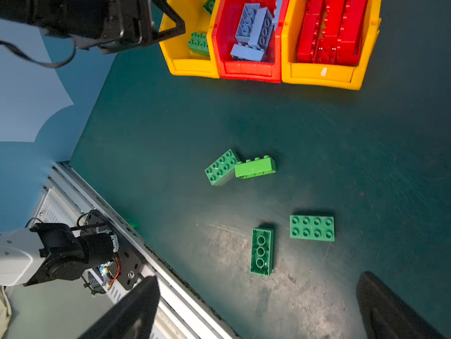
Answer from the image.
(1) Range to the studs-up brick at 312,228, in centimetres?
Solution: ~30 centimetres.
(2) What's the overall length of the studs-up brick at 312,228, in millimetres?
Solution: ~63 millimetres.
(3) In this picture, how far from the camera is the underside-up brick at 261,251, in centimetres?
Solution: ~33 centimetres.
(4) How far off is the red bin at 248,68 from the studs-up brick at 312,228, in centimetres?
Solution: ~26 centimetres.
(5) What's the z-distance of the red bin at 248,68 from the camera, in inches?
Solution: ~14 inches.
